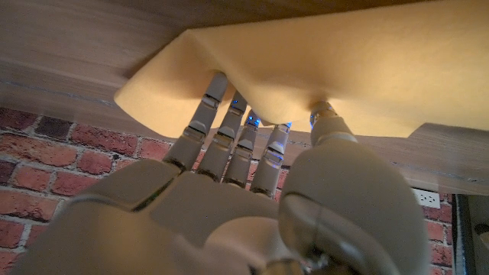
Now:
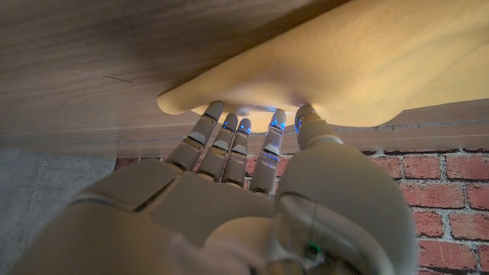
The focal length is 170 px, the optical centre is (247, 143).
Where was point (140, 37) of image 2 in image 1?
out of view
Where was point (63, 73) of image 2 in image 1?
out of view
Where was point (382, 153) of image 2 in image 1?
hidden
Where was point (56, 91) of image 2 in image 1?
out of view
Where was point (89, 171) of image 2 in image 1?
out of view
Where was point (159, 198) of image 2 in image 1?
on the gripper
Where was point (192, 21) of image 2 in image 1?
out of view
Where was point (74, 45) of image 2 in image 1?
out of view
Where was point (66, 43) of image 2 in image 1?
out of view
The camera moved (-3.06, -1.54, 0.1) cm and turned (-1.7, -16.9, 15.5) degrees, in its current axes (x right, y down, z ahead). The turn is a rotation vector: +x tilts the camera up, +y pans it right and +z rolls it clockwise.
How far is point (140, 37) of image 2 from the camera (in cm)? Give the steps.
Same point in image 1: out of view, so can't triangulate
Estimated depth ~ 8.6 cm
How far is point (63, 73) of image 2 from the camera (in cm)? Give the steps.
Same point in image 1: out of view, so can't triangulate
Estimated depth ~ 11.4 cm
